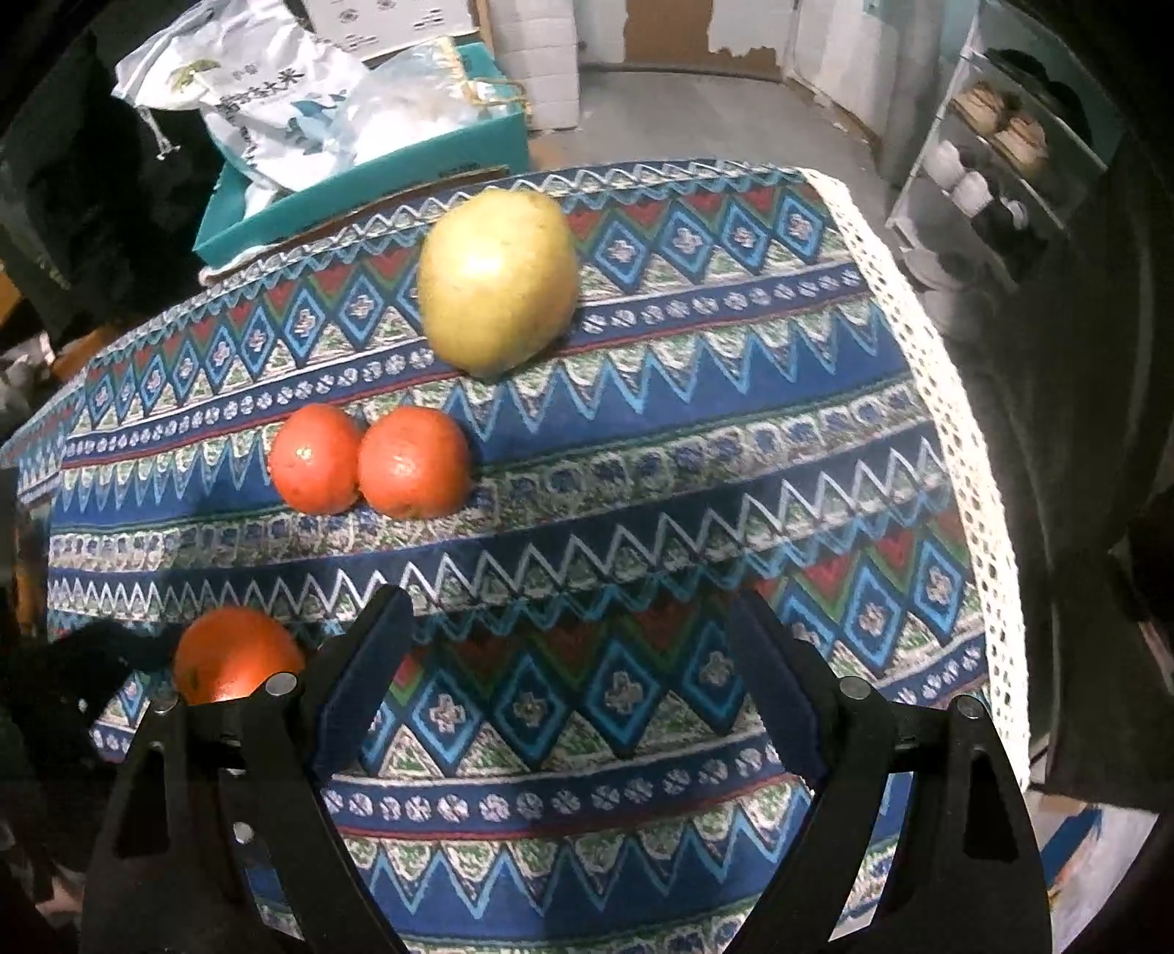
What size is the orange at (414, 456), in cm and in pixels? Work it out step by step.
Real size ≈ 4.2 cm
Edges: (414, 407), (414, 518)
Size in the image = 518 - 407 = 111 px
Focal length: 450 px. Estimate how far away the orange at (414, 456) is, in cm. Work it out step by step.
Distance from the camera = focal length * real size / size in the image = 450 * 4.2 / 111 = 17.0 cm
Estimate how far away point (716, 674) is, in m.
0.156
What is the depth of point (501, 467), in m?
0.195
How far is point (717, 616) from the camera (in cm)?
16.4
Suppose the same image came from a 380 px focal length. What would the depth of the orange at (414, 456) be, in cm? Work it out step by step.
Distance from the camera = focal length * real size / size in the image = 380 * 4.2 / 111 = 14.4 cm
